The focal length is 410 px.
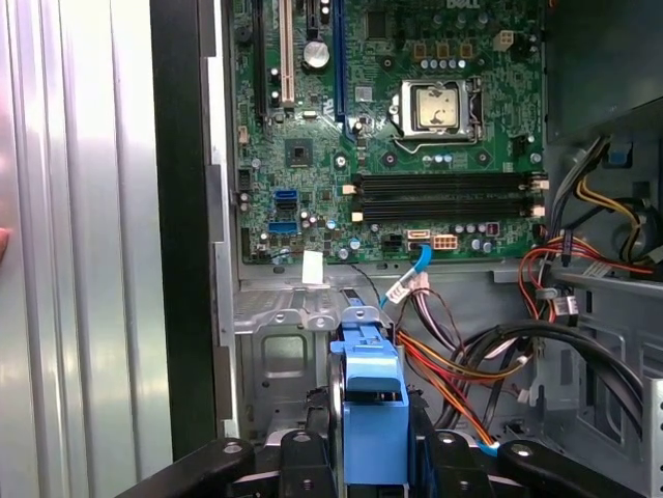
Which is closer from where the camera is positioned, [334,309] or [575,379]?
[334,309]

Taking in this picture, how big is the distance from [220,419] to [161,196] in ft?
0.313

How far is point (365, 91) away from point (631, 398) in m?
0.268

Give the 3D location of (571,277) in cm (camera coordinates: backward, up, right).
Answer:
(-29.0, -1.7, 17.1)

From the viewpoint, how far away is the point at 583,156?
1.070 ft

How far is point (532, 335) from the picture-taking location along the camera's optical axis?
0.916 feet

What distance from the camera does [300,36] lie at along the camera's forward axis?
1.024 feet

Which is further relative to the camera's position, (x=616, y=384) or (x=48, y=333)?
(x=48, y=333)

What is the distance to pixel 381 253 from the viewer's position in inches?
12.85

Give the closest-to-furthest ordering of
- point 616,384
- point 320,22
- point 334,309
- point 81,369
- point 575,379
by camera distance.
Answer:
point 334,309 < point 616,384 < point 575,379 < point 320,22 < point 81,369

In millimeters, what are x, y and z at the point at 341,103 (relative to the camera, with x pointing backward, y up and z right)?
(-318, 117, 8)

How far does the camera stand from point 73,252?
0.333 m

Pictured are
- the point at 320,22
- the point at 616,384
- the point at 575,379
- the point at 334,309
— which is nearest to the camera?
the point at 334,309

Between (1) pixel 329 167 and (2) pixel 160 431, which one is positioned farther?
(2) pixel 160 431

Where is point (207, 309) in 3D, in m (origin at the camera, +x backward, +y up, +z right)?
(-0.167, -0.023, -0.050)

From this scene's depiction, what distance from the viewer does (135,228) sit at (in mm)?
335

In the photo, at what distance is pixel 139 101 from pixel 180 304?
238 mm

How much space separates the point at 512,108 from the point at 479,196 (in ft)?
0.251

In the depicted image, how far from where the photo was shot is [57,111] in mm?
327

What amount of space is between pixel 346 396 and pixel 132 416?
0.947ft

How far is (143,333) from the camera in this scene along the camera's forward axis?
13.33 inches

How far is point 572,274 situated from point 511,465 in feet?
0.783

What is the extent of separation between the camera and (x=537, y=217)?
13.05 inches
